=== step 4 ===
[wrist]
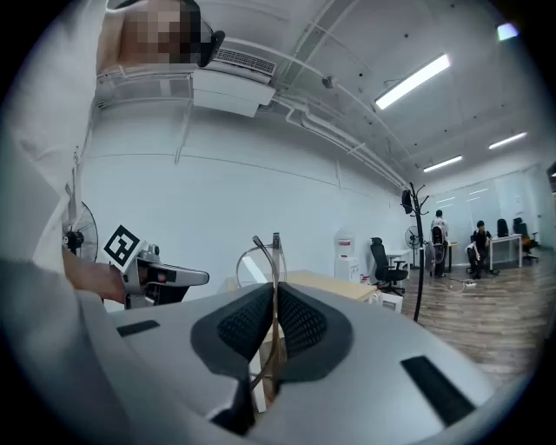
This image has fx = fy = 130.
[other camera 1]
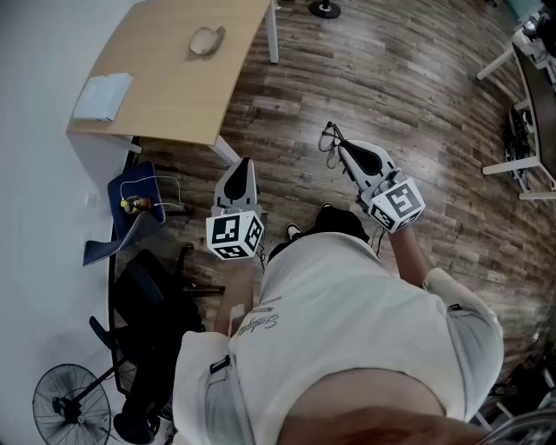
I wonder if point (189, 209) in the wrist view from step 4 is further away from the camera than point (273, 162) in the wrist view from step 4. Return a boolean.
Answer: False
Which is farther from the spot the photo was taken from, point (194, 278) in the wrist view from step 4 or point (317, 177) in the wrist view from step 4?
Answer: Point (317, 177) in the wrist view from step 4
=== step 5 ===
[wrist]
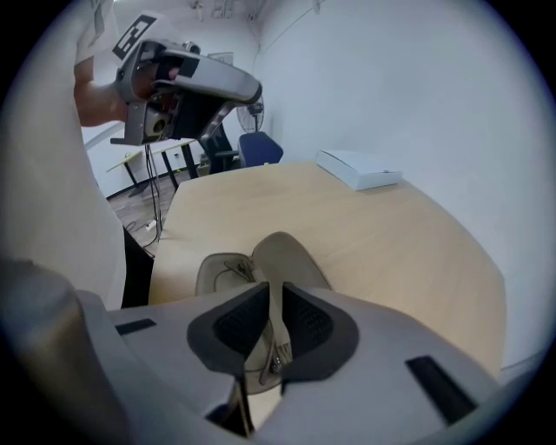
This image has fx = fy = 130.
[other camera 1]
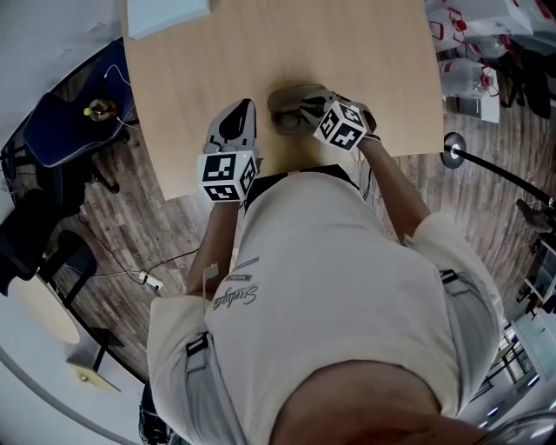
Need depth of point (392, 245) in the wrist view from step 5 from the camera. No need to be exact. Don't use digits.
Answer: Twenty-three centimetres
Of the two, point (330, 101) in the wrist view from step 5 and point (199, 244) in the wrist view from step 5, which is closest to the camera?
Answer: Point (199, 244) in the wrist view from step 5
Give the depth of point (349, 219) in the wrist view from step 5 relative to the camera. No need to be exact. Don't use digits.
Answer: Twenty-eight centimetres
